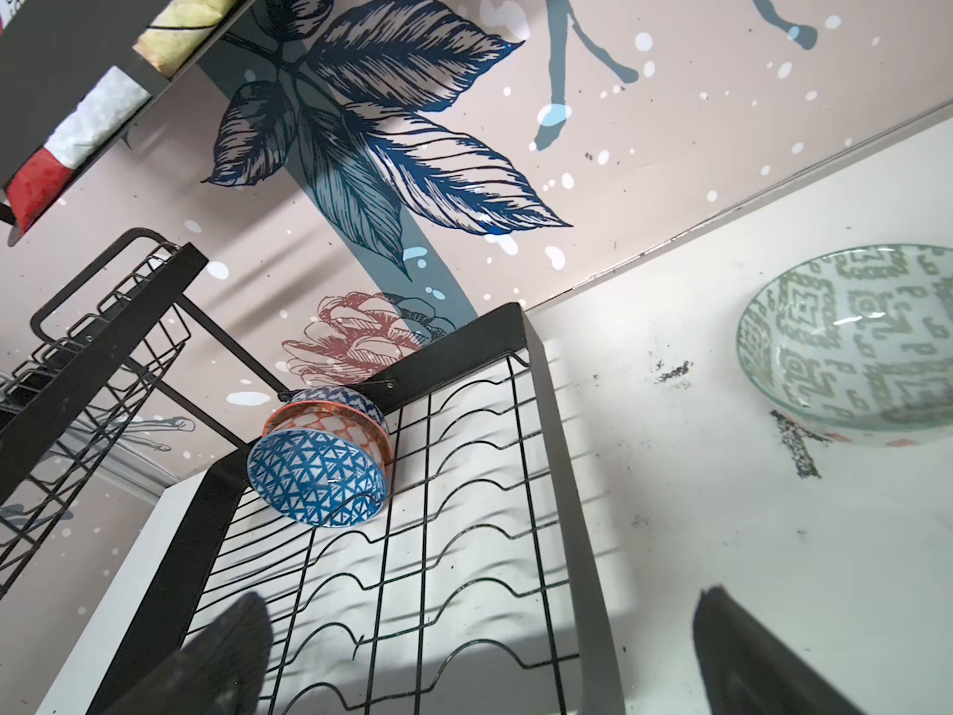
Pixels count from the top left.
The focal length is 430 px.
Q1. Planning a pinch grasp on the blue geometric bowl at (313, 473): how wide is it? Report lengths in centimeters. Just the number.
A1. 11.7

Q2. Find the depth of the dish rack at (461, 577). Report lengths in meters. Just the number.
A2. 0.301

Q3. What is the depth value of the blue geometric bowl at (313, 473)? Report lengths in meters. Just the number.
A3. 0.382

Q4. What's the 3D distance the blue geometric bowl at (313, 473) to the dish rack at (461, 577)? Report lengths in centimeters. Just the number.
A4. 16.5

